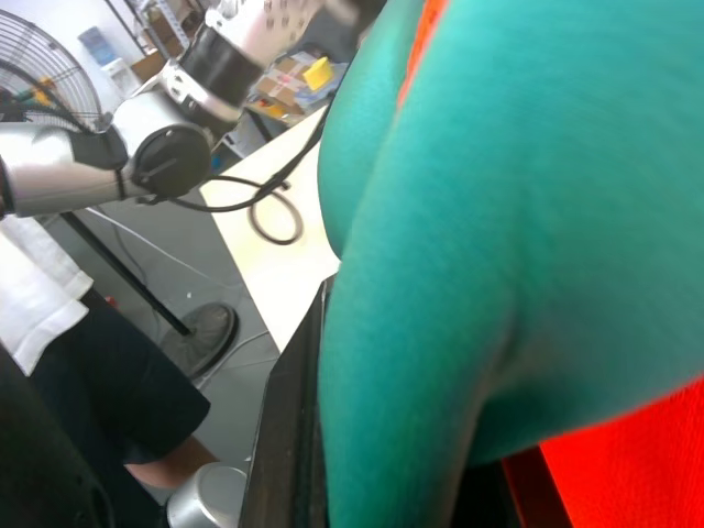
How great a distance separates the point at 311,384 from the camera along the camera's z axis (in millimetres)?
66

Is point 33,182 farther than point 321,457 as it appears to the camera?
Yes

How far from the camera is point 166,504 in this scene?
429 millimetres

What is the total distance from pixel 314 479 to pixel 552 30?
6.4cm

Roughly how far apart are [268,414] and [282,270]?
0.41 metres

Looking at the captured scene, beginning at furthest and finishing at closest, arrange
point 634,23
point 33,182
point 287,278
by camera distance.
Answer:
point 287,278
point 33,182
point 634,23

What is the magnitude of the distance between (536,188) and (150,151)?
1.070ft

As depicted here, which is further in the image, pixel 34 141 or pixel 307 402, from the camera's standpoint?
pixel 34 141

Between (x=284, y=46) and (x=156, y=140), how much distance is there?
0.12m

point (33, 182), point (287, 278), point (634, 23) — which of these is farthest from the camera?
point (287, 278)

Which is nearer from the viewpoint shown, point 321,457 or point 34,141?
point 321,457

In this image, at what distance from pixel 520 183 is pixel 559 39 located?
0.02 metres

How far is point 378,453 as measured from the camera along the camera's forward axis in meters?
0.05

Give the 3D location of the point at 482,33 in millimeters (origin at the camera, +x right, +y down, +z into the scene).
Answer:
(17, -29, 54)

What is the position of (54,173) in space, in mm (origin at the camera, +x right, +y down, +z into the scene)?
(-208, -64, 306)

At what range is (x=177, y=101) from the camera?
12.98 inches

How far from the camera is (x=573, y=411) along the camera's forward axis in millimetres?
60

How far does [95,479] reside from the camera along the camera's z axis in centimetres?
28.1

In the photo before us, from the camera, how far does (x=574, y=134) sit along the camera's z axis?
5.3cm

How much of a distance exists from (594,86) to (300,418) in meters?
0.06

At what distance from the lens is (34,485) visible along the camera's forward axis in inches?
8.56

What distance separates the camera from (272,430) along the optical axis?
0.204 ft

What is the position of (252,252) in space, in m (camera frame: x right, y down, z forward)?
(-0.112, -0.013, 0.519)
